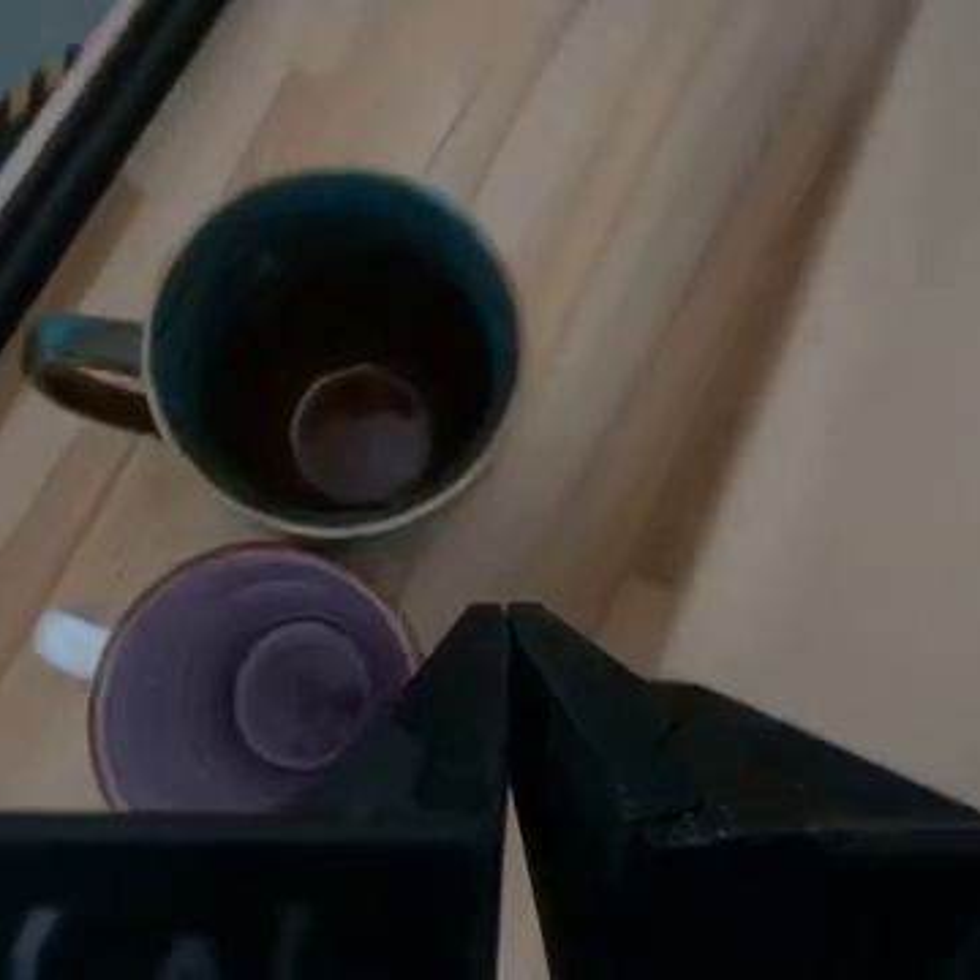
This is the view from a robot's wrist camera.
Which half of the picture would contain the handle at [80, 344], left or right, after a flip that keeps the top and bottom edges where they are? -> right
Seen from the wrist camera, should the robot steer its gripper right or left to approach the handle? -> left
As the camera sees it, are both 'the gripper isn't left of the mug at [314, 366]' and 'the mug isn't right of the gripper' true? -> yes
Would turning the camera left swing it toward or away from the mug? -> toward
